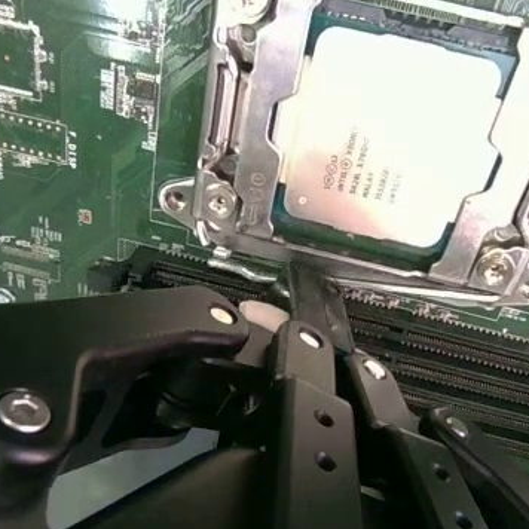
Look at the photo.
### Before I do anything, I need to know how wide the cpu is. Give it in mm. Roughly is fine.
48 millimeters.

